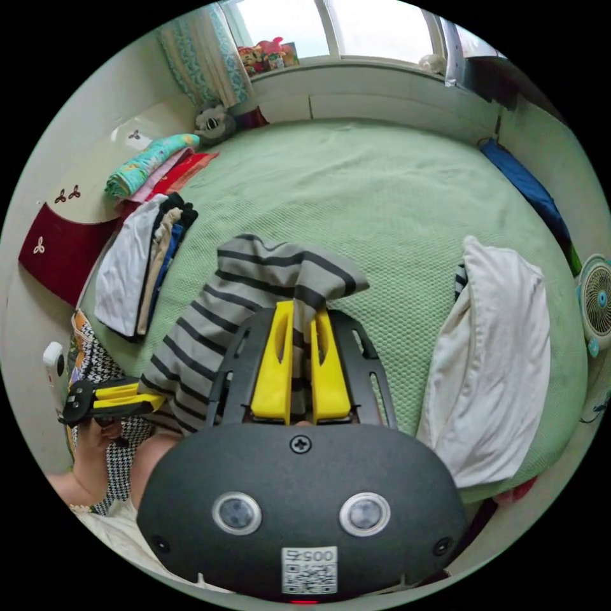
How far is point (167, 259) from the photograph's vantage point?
13.51 inches

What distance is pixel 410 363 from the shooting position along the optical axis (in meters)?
0.20

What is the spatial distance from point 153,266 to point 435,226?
24.14 inches

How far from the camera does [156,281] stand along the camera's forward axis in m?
0.33

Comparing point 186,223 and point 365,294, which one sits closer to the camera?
point 365,294

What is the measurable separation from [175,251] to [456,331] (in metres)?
0.58

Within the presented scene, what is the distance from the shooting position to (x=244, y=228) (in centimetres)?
35.6

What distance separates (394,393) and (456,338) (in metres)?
0.10

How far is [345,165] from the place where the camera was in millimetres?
415

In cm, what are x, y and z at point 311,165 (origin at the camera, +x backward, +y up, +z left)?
(-43.9, 43.7, -1.2)

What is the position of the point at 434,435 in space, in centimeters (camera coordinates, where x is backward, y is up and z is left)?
(-13.8, -14.2, -14.3)

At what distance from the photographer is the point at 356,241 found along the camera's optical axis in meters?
0.28

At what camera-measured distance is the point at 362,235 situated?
289 mm

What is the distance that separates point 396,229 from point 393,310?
16.4 centimetres

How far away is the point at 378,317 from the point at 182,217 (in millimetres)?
513

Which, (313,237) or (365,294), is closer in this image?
(365,294)

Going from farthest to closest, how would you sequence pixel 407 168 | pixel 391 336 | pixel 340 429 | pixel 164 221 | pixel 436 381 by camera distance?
pixel 407 168 → pixel 164 221 → pixel 391 336 → pixel 436 381 → pixel 340 429

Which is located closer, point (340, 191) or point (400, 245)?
point (400, 245)

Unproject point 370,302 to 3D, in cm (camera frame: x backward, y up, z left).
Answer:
(-23.5, 0.9, -8.6)

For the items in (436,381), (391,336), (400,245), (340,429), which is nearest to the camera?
(340,429)

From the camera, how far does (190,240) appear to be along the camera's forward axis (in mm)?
383

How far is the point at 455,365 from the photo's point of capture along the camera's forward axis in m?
0.15

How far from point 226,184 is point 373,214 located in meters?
0.50
